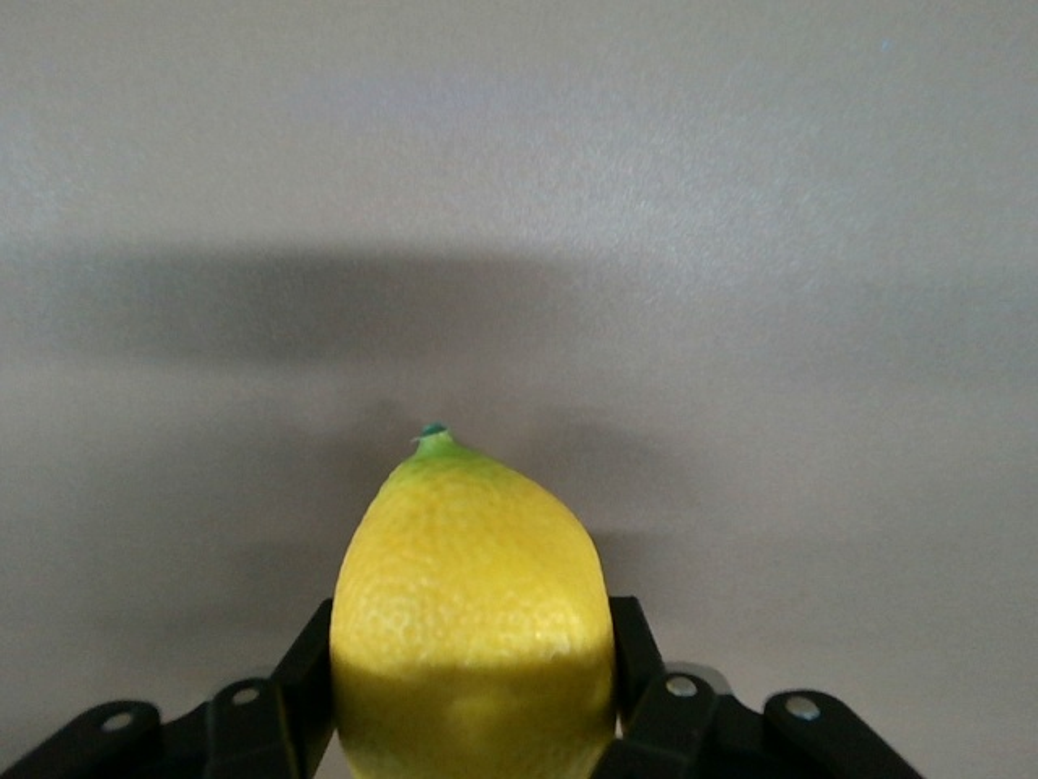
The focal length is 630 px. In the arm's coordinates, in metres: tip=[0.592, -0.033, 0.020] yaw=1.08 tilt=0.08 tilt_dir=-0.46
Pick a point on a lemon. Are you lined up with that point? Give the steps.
Lemon: at (471, 617)
Spot straight below the gripper: (481, 620)
Offset right in the picture ≈ 0.001 m
Offset up in the picture ≈ 0.026 m
Picture right, in the arm's axes = (cos(yaw), sin(yaw)) = (cos(1.08), sin(1.08)) = (0.471, 0.882)
Picture up, in the arm's axes = (-sin(yaw), cos(yaw)) = (-0.882, 0.471)
Move = offset right * picture right + offset up * picture up = 0.001 * (0.471, 0.882) + 0.026 * (-0.882, 0.471) = (-0.022, 0.013) m
Goal = tip + move = (0.592, -0.033) + (-0.022, 0.013) = (0.570, -0.020) m
Length of the move = sqrt((-0.022)^2 + 0.013^2) = 0.026 m
Lined up (within 0.02 m)? 0.026 >= 0.02, so no
